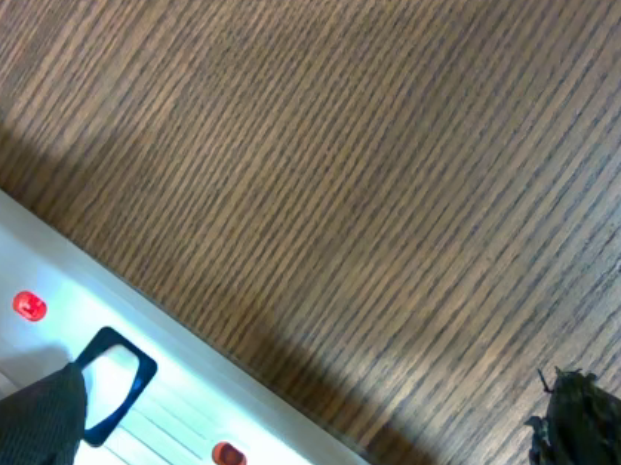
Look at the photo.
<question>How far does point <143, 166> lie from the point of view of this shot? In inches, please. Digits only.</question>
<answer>4.8</answer>
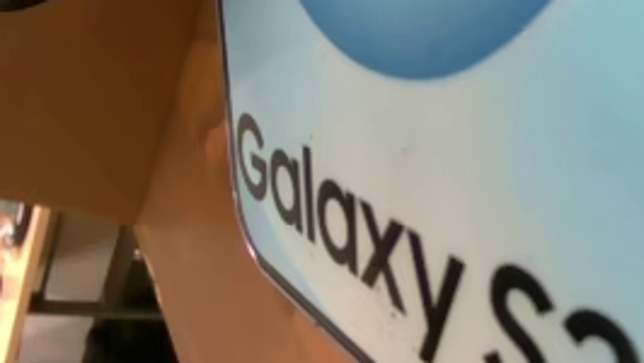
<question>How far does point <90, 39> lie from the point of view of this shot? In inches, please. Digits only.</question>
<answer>26.4</answer>
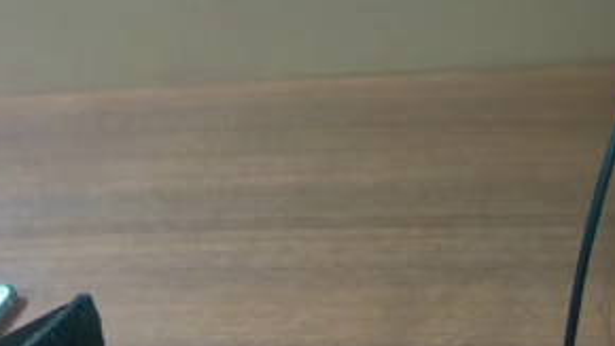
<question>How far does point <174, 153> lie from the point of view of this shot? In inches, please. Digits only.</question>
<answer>21.8</answer>
